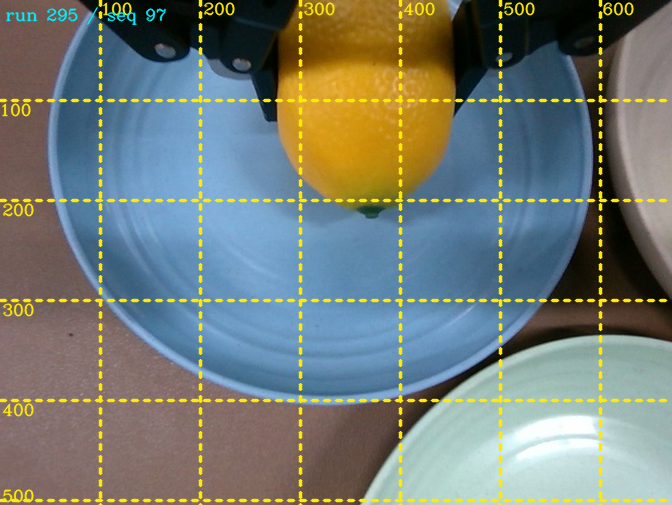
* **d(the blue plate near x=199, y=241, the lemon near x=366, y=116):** 80mm.
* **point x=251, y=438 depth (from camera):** 150mm.
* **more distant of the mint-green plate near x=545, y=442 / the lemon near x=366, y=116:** The mint-green plate.
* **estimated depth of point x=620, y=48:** 155mm.
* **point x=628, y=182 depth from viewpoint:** 145mm.
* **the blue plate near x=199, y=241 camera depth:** 152mm.
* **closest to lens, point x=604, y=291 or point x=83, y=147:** Point x=83, y=147.
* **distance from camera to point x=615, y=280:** 171mm.
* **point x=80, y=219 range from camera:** 144mm.
